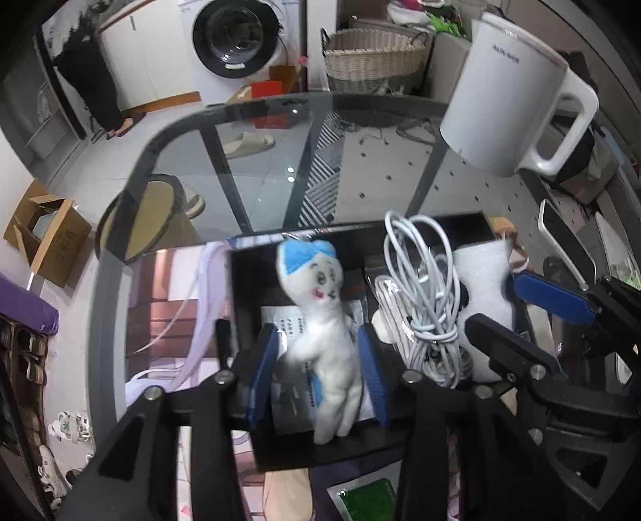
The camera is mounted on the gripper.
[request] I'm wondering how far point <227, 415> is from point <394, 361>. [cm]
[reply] Straight line: 6.4 cm.
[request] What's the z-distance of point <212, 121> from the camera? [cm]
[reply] It's 35.1 cm away.
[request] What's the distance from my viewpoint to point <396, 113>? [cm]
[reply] About 34.4 cm from the camera.
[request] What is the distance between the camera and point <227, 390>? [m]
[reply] Somewhere near 0.072 m.
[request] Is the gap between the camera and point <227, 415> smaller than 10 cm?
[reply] yep
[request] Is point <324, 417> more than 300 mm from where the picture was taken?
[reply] nope
